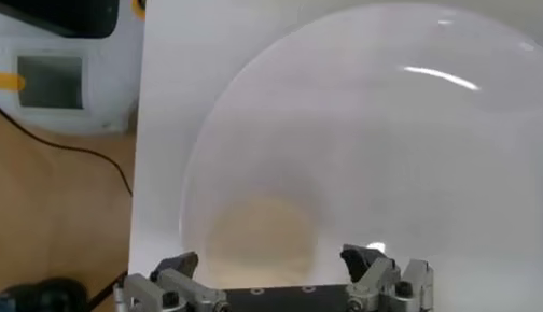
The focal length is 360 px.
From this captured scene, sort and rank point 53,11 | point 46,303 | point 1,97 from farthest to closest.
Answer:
1. point 46,303
2. point 1,97
3. point 53,11

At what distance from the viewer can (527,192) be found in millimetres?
271

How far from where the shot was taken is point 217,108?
0.851 feet

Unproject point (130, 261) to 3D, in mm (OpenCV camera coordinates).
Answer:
(-113, 85, 275)

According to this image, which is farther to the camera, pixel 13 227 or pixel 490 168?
pixel 13 227

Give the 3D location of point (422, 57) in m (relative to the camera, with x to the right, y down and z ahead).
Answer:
(0.111, -0.072, 0.271)

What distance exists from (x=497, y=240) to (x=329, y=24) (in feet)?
0.670

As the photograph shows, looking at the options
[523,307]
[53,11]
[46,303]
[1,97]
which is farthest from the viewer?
[46,303]

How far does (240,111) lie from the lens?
0.867 feet

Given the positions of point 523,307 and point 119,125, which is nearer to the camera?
point 523,307

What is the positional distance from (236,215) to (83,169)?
0.927m

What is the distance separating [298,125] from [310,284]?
0.124 m

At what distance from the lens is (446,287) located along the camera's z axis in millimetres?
272

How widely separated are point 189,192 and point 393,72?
177 mm

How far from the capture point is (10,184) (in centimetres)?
103.2

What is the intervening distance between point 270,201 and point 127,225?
876 millimetres

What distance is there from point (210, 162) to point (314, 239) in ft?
0.326

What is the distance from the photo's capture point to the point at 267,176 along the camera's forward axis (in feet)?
0.902

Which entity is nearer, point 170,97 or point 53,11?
point 170,97

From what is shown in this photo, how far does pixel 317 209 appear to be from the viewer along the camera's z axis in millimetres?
277

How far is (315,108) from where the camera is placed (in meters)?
0.275

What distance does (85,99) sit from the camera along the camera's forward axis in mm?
816

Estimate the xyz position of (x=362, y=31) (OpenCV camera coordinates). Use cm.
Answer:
(6.6, -9.0, 26.6)
